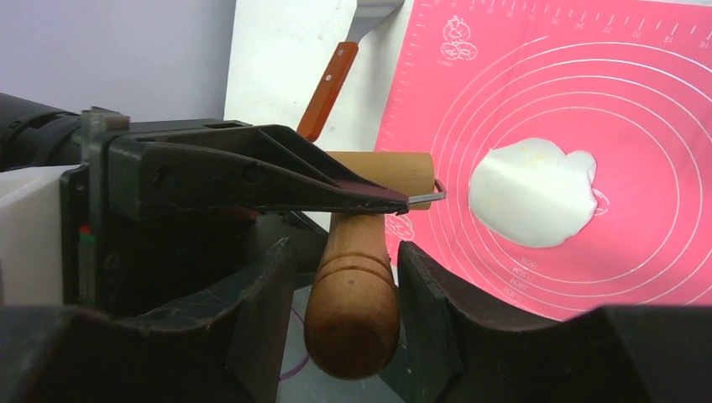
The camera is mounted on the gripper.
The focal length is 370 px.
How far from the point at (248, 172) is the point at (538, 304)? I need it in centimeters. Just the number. 30.0
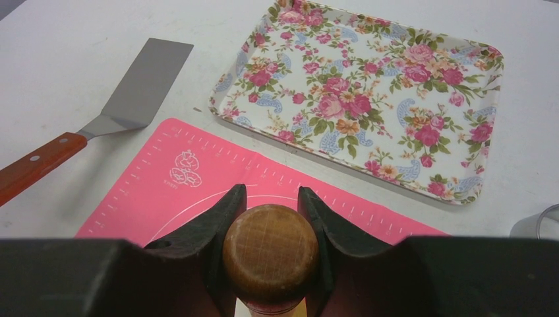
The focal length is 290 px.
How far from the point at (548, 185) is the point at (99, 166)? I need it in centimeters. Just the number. 46.6
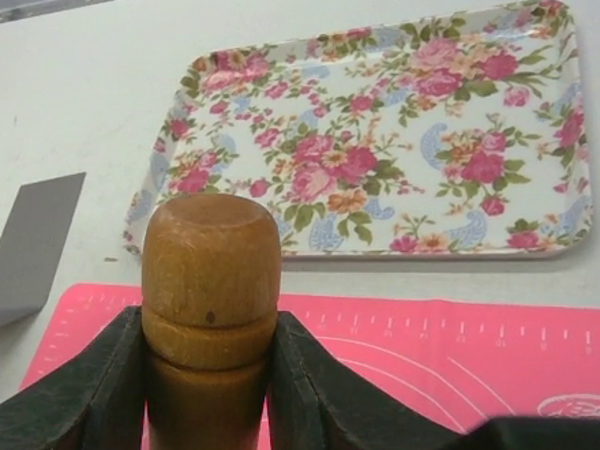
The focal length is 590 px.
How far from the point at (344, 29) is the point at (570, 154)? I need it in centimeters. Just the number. 22.6
